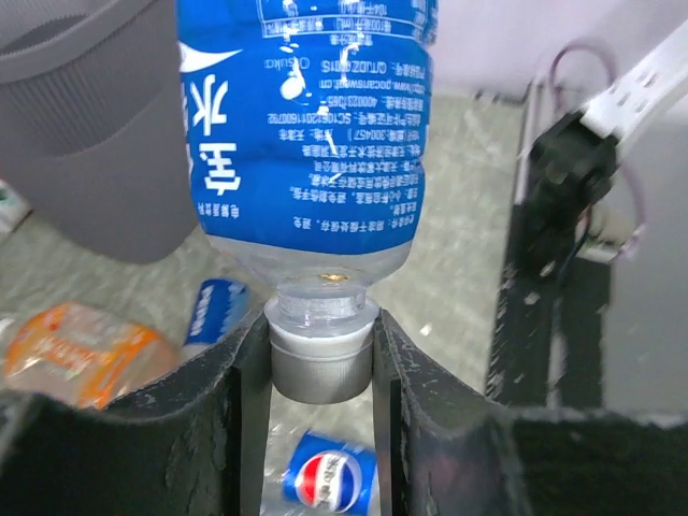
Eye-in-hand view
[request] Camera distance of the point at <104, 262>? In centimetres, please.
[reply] Approx. 59.2 centimetres.
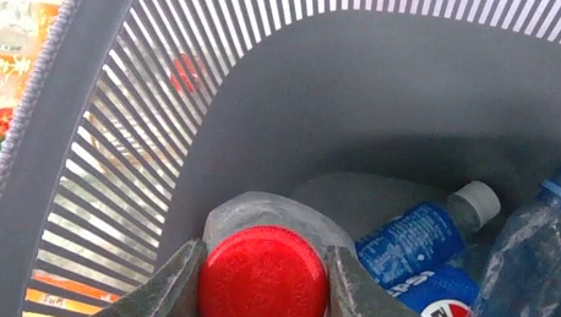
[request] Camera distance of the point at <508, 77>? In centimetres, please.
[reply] Approx. 27.0 centimetres.
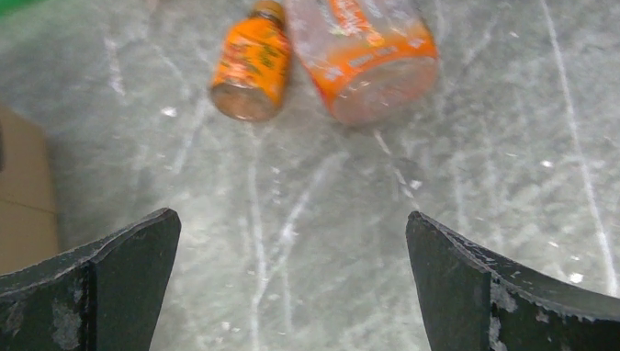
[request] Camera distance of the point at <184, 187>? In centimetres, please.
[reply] Approx. 38.6 centimetres.
